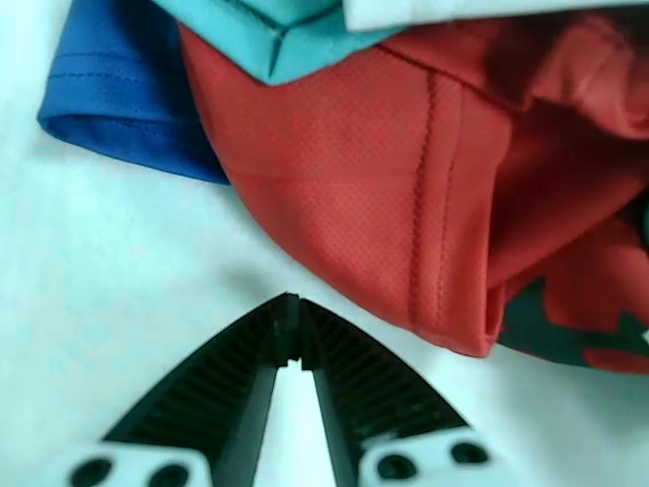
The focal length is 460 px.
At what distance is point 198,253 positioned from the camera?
14.8cm

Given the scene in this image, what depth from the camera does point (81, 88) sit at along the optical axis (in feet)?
0.46

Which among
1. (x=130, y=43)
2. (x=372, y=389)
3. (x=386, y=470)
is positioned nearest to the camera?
(x=386, y=470)

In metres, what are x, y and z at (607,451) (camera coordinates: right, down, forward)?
(0.088, 0.064, 0.141)

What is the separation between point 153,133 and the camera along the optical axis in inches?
5.95

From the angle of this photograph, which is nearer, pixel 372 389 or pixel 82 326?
pixel 372 389

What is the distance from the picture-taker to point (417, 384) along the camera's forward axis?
0.10 metres

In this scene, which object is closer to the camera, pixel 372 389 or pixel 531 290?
pixel 372 389

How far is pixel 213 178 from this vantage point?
0.494 ft

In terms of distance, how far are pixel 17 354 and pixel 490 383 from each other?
0.15m

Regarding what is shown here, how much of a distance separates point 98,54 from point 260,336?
10.1 centimetres

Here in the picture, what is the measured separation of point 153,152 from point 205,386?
0.289ft

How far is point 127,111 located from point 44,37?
0.05m

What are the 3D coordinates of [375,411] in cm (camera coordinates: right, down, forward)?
(1.0, 3.2, 8.7)

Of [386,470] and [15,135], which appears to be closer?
[386,470]

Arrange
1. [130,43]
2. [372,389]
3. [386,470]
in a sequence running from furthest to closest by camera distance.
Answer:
[130,43], [372,389], [386,470]

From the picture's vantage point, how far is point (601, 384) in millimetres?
145

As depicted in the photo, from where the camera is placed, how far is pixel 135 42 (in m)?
0.14

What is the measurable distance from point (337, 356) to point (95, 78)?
112 mm

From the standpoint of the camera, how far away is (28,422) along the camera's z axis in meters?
0.14

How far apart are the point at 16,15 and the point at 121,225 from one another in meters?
0.09

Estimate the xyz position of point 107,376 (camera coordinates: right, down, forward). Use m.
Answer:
(-0.067, 0.041, 0.142)

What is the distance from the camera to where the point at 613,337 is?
14.0cm
